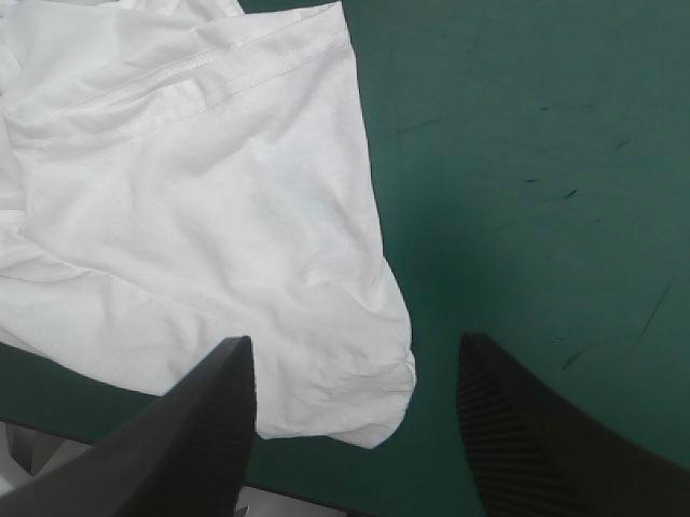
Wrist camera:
* **nearer item, point x=514, y=478 vs the T-shirt near x=217, y=215:** Point x=514, y=478
* **est. distance point x=135, y=492 to point x=160, y=102:** 24.2 centimeters
* **further back: point x=135, y=492 or point x=105, y=408:** Point x=105, y=408
